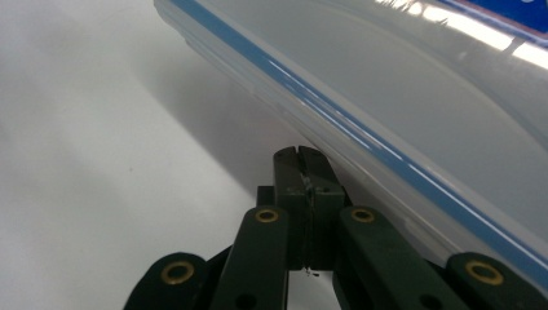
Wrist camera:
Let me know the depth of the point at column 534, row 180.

10.6 cm.

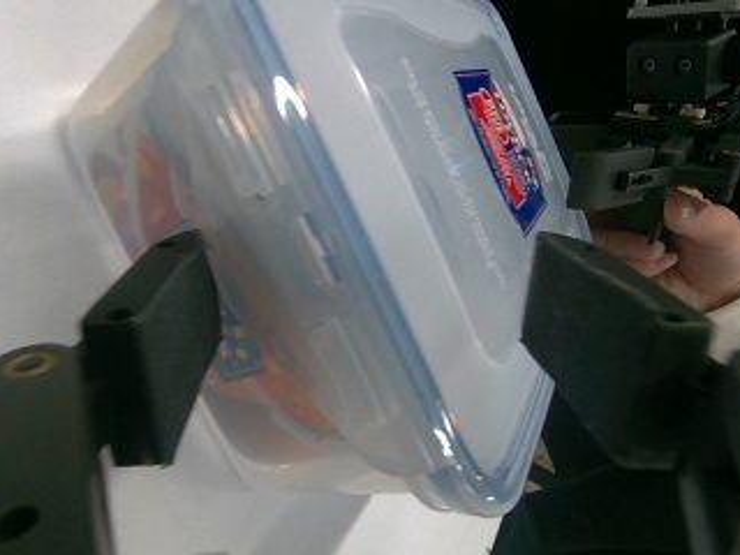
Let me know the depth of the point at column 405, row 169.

9.8 cm.

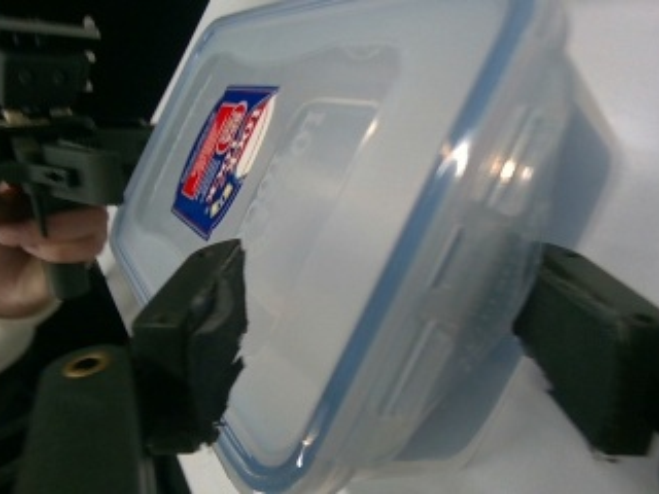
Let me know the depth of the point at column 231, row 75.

17.4 cm.

